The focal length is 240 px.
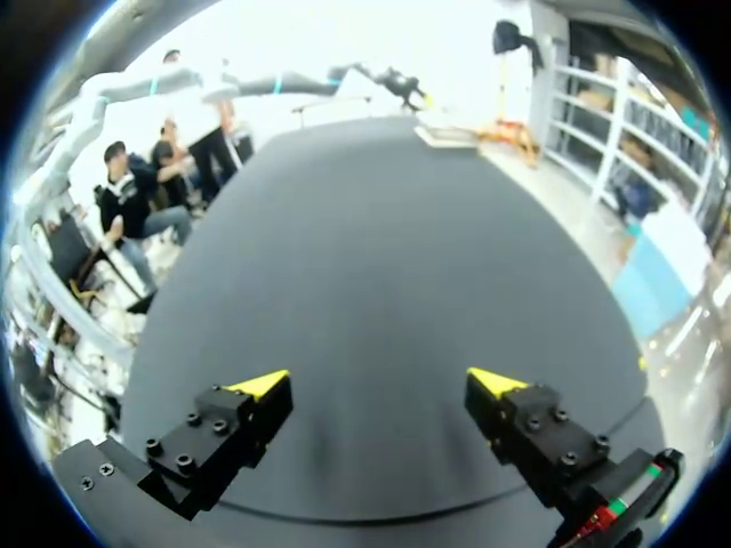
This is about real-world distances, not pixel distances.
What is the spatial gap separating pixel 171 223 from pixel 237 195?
4.784ft

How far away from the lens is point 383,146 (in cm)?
56.8

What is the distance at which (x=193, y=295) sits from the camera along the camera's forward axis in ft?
0.899

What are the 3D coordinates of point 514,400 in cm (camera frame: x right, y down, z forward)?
(4.7, 4.0, 6.7)

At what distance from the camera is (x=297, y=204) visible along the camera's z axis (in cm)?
39.4

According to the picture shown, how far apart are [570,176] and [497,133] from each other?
114.4 cm

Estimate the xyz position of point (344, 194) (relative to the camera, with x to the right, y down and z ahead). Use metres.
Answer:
(-0.058, -0.156, 0.400)

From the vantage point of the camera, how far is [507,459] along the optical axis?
0.194 feet

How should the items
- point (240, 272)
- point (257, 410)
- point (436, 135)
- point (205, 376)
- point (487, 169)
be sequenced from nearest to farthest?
point (257, 410)
point (205, 376)
point (240, 272)
point (487, 169)
point (436, 135)

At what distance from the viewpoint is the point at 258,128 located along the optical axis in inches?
83.84

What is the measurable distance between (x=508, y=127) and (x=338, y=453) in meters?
3.637

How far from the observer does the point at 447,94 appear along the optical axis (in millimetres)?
2070

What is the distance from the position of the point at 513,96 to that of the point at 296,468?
3.638 metres

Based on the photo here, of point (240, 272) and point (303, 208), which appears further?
point (303, 208)

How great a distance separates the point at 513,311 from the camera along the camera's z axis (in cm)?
22.8

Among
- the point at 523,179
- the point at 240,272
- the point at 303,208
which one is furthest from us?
the point at 523,179

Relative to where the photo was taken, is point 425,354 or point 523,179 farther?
point 523,179

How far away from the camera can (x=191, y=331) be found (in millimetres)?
234

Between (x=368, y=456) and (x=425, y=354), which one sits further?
(x=425, y=354)

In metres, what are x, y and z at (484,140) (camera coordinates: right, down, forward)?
(1.426, -1.912, 2.601)

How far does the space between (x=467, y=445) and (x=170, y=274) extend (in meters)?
0.482

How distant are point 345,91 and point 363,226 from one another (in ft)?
8.368

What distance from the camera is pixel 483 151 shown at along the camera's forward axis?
8.220 feet
